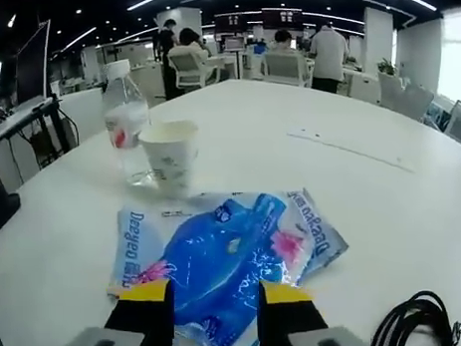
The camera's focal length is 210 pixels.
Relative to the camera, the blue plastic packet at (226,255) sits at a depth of 149 mm.
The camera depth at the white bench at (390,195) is 258 mm.
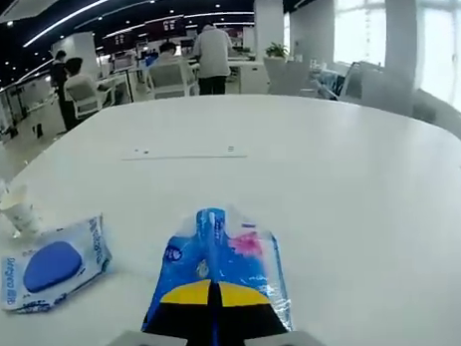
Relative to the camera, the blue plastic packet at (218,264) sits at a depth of 129 mm.
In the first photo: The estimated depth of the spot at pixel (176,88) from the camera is 3598 mm.
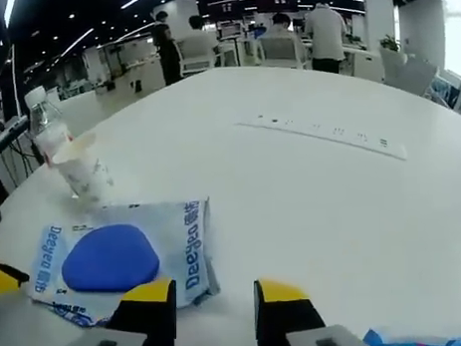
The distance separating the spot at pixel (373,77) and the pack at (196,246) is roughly 3014 mm.
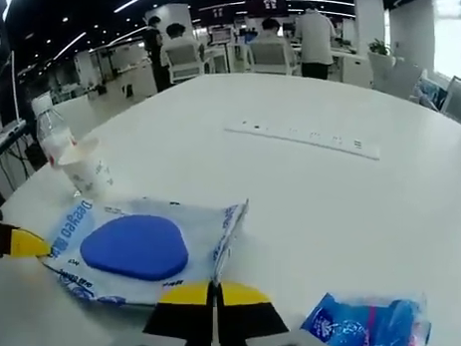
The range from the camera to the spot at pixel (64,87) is 4314 mm.
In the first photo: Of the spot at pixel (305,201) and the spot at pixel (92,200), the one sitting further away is the spot at pixel (92,200).
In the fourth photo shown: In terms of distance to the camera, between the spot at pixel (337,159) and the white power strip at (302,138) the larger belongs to the white power strip at (302,138).
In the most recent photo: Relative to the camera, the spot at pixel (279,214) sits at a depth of 227 mm.
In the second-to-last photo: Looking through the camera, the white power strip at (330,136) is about 310 mm away.
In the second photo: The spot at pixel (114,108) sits 928 mm from the camera.
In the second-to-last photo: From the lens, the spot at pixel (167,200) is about 233 mm away.
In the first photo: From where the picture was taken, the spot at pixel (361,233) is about 205 mm away.
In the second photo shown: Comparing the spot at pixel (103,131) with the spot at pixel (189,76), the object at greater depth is the spot at pixel (189,76).
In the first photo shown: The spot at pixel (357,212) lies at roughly 233 mm from the camera.
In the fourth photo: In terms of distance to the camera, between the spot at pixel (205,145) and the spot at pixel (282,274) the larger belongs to the spot at pixel (205,145).
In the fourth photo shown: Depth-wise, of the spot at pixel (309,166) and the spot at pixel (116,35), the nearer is the spot at pixel (309,166).
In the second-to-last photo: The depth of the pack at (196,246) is 155 mm.
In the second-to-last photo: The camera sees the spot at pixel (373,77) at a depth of 2069 mm.
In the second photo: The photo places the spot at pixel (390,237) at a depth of 240 mm.
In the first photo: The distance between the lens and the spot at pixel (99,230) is 214 mm.
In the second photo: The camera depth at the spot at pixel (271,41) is 4624 mm.
